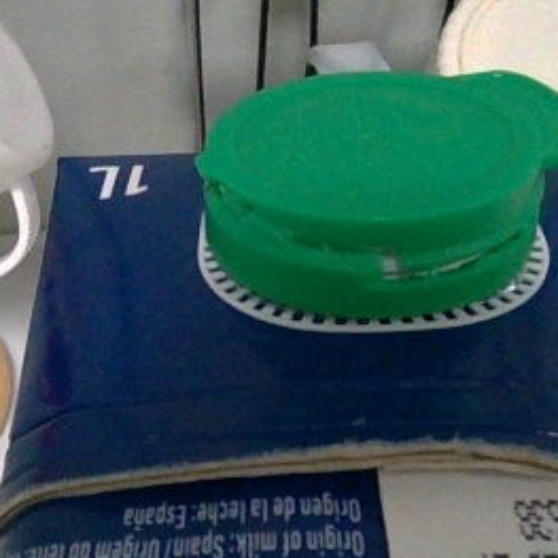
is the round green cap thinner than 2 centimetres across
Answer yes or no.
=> No
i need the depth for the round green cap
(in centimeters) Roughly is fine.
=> Its depth is about 7 centimetres.
